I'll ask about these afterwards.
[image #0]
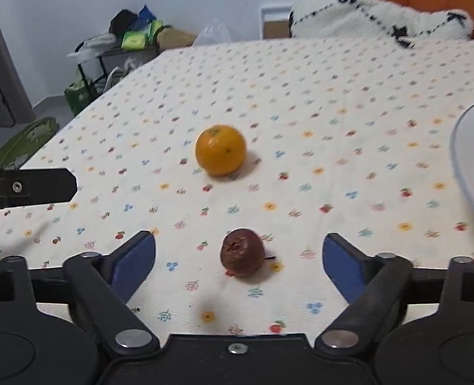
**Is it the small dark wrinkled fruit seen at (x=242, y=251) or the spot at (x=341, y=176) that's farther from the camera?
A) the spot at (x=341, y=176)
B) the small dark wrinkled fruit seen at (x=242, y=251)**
A

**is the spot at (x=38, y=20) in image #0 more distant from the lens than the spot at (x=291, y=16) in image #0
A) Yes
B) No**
A

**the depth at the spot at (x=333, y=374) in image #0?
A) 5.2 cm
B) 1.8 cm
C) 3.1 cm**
A

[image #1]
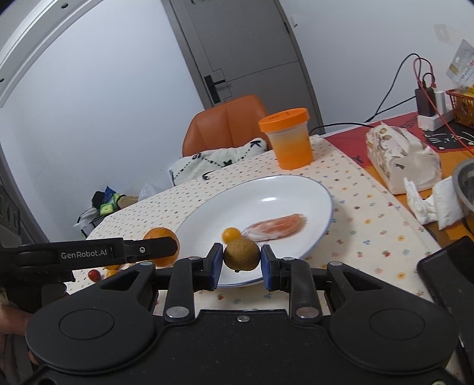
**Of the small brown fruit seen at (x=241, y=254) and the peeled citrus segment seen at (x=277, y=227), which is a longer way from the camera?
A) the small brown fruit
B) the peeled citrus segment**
B

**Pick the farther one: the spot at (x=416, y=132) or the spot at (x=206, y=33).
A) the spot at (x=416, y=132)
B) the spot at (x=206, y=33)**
B

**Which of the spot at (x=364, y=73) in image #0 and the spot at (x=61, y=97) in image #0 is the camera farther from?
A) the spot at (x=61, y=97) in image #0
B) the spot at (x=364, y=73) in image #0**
A

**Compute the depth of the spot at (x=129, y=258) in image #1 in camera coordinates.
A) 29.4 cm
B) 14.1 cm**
B

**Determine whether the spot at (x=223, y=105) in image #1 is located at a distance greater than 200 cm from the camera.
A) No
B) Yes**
A

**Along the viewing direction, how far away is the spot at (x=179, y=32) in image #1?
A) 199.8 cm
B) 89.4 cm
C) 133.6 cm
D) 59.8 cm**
C

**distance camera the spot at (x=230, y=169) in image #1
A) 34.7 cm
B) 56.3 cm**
B

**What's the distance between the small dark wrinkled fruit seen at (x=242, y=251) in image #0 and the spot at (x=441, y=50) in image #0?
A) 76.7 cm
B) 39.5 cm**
B

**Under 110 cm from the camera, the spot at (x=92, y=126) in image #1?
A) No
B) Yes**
A

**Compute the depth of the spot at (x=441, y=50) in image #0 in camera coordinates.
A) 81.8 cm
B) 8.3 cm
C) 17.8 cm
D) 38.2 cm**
D

